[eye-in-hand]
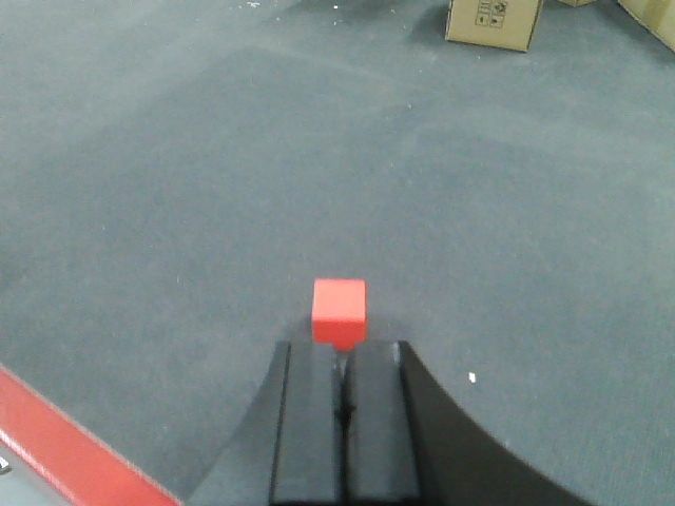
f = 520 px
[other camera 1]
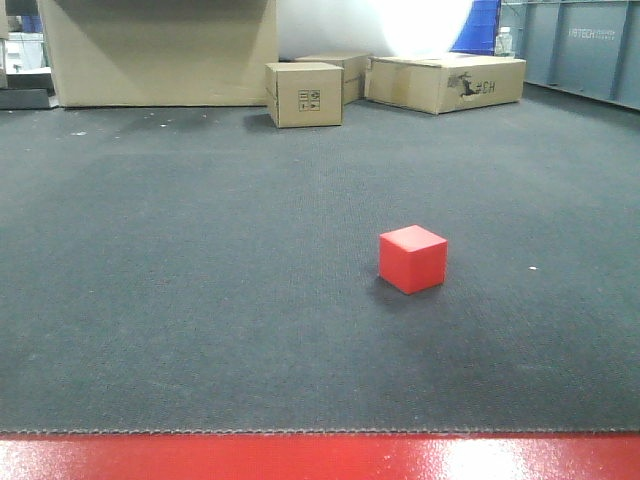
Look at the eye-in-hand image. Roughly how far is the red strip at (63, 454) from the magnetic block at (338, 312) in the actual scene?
183 millimeters
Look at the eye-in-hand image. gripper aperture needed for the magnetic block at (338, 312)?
36 millimeters
